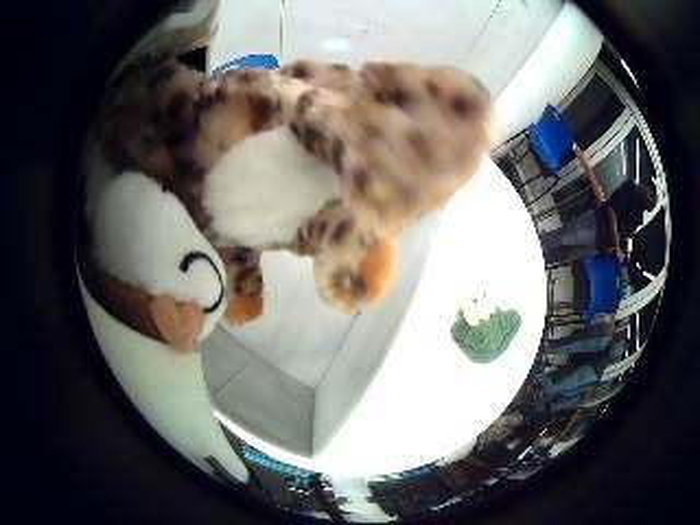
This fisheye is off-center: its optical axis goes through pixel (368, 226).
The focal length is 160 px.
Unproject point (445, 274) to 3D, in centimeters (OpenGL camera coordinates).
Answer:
(15.5, -10.6, -30.5)

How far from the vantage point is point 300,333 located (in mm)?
209

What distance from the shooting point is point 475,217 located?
0.374 m

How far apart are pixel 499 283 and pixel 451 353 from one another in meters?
0.212

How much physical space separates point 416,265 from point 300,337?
0.213 meters

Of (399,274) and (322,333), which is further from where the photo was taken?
(322,333)

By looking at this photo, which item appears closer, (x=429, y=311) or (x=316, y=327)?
(x=316, y=327)

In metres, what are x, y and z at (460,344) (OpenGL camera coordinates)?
(0.163, -0.218, -0.221)

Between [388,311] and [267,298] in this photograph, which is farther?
[267,298]

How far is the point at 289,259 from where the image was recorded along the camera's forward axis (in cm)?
24.8

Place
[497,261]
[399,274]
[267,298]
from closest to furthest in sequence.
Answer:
[399,274], [267,298], [497,261]

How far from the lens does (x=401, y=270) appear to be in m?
0.178

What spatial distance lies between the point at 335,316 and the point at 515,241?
52.5 centimetres

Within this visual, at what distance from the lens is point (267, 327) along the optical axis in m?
0.200

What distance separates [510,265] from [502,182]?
0.992 ft

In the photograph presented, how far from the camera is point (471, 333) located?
21.6cm

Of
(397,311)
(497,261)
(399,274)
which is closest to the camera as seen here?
(397,311)

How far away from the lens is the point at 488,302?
0.250 m

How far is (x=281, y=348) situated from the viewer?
0.628 ft

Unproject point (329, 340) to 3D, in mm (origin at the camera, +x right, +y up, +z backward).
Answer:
(-64, -184, -215)

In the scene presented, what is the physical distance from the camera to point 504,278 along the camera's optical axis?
329mm

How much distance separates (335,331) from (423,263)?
7.40 inches

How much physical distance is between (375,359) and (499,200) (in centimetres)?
55.6
